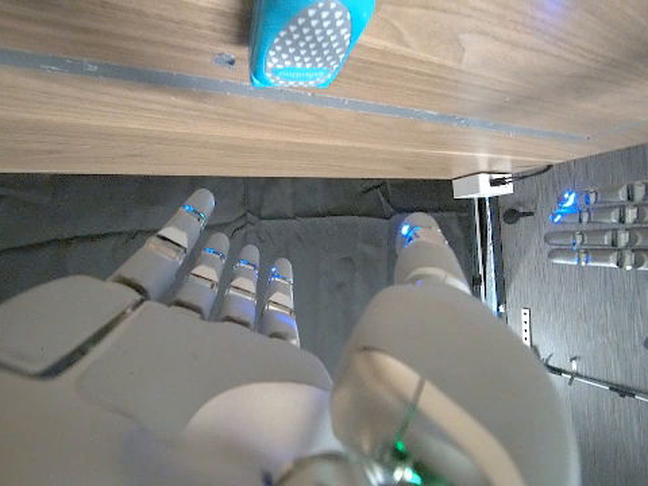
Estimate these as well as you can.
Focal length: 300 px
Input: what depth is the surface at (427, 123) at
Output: 37.5 centimeters
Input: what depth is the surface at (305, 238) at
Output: 69.4 centimeters
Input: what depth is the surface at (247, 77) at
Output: 21.8 centimeters
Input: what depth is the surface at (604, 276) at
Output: 163.4 centimeters
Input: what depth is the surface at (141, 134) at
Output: 28.1 centimeters
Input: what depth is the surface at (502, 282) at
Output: 199.5 centimeters
